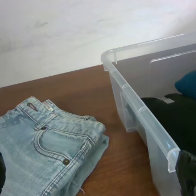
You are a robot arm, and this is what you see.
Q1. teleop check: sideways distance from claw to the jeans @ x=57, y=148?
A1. 2.2 in to the left

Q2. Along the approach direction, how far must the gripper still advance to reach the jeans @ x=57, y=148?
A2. 5.6 in

